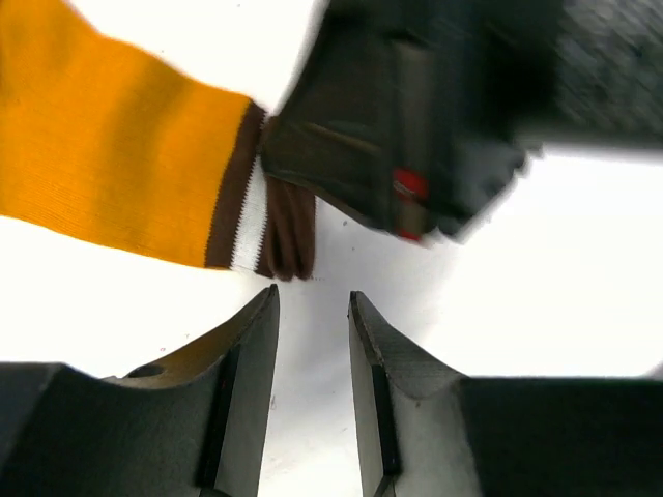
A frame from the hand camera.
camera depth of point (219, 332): 3.9 inches
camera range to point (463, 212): 4.0 inches
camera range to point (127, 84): 6.4 inches
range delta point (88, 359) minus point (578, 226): -2.6 inches
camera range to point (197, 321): 7.2 inches
